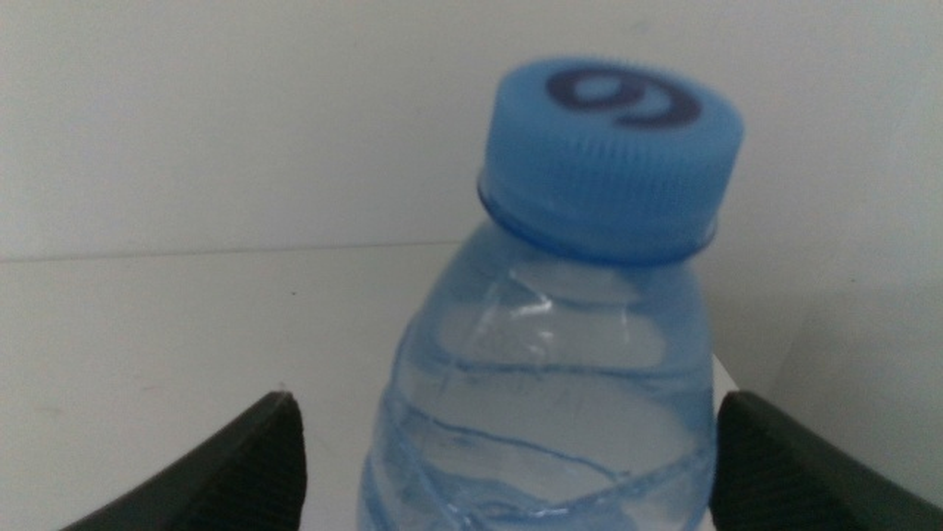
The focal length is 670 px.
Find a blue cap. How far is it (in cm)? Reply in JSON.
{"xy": [613, 139], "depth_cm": 33.3}
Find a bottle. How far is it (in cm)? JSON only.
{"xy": [616, 198], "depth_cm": 35.6}
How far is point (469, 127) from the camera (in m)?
0.312
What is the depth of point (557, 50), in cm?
29.8
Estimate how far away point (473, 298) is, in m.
0.313
